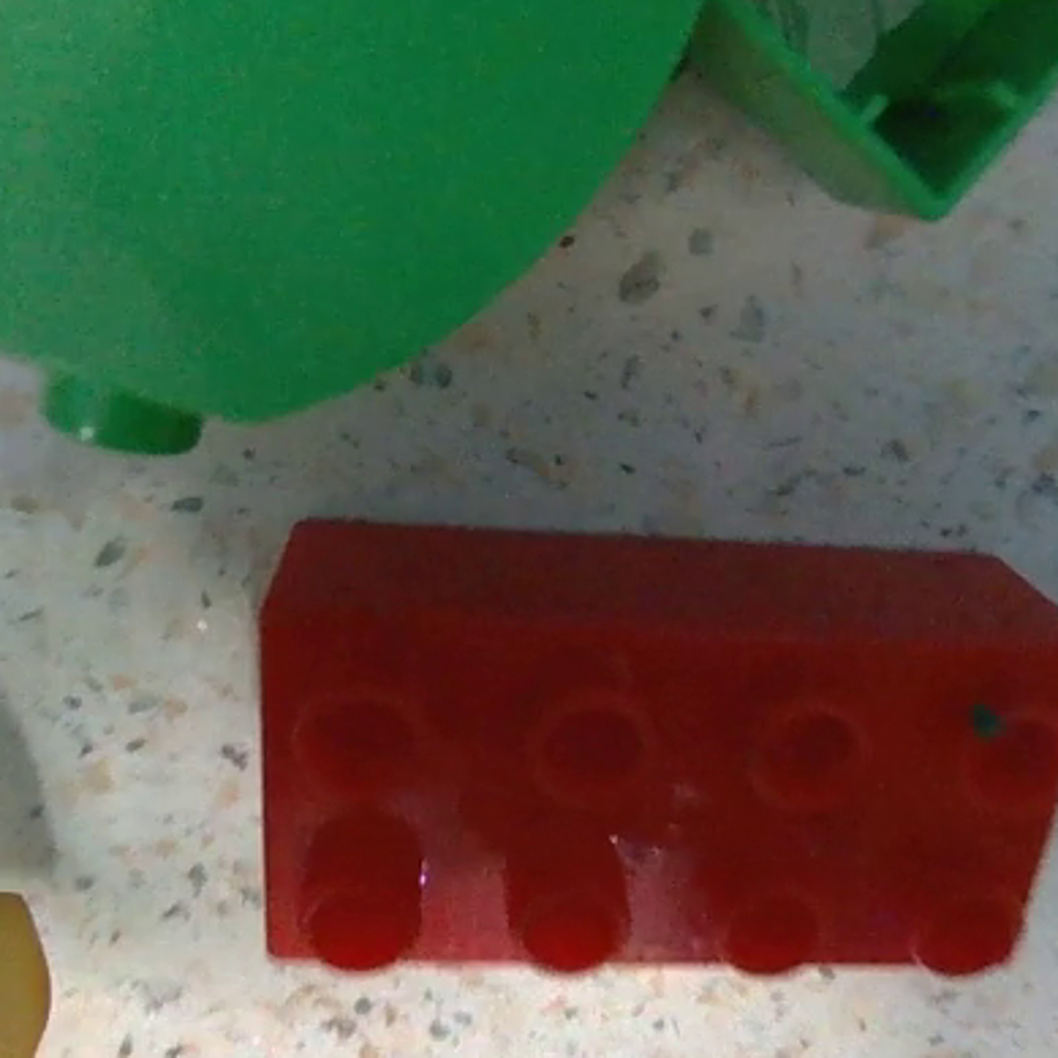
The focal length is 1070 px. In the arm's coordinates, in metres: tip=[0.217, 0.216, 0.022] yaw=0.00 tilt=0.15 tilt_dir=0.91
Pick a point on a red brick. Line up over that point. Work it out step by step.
Red brick: pixel (675, 746)
Spot straight below the gripper: (569, 947)
Error right in the image ≈ 0.008 m
Error up in the image ≈ 0.023 m
Image right, in the arm's axes = (cos(yaw), sin(yaw)) = (cos(0.00), sin(0.00)) = (1.000, 0.000)
Image up, in the arm's axes = (-sin(yaw), cos(yaw)) = (0.000, 1.000)
Move = error right × image right + error up × image up = 0.008 × (1.000, 0.000) + 0.023 × (0.000, 1.000) = (0.008, 0.023) m
Goal = tip + move = (0.217, 0.216) + (0.008, 0.023) = (0.225, 0.239) m
Length of the move = √(0.008² + 0.023²) = 0.024 m
Lined up before the move (within 0.02 m)? 0.024 ≥ 0.02, so no
